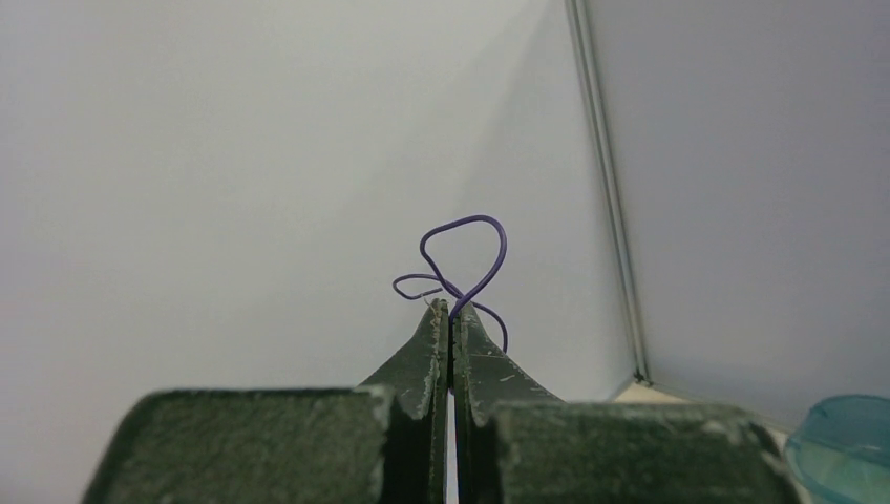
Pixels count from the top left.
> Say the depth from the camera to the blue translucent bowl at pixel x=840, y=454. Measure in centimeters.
73.8 cm
